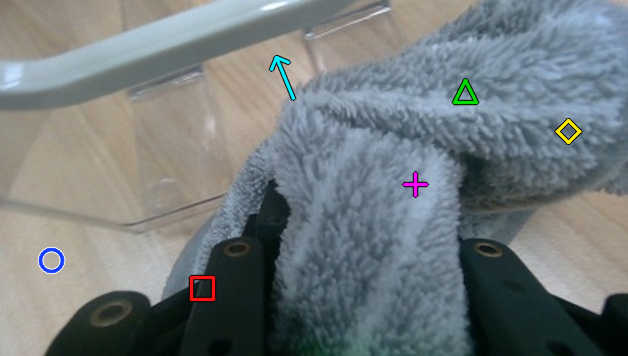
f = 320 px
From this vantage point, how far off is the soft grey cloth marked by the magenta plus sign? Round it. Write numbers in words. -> Seven centimetres
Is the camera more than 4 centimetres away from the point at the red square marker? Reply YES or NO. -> YES
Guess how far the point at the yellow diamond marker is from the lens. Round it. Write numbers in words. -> Seven centimetres
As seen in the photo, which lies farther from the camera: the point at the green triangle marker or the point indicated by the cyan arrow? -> The point indicated by the cyan arrow
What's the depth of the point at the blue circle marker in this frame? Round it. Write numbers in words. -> Fifteen centimetres
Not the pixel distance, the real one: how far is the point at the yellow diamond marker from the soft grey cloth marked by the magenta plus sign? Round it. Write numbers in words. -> Three centimetres
